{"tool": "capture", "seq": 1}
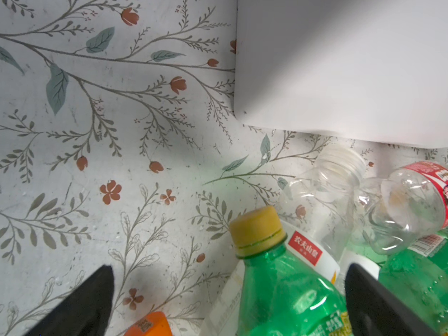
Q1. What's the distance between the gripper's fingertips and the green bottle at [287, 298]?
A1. approx. 5 centimetres

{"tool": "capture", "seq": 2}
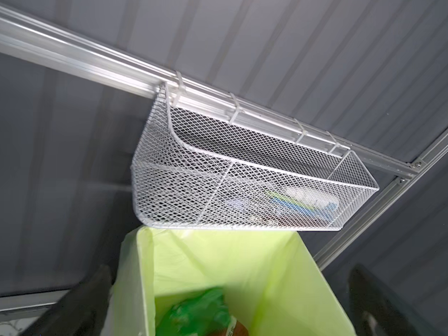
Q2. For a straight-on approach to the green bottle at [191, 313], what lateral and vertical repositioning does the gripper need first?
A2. left by 6 centimetres, then down by 37 centimetres

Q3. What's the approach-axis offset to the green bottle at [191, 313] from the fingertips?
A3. approx. 20 centimetres

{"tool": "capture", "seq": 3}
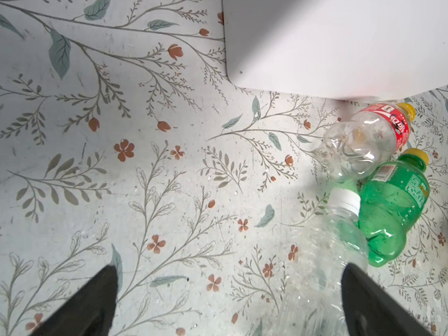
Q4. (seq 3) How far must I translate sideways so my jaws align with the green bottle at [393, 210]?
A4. right by 17 centimetres

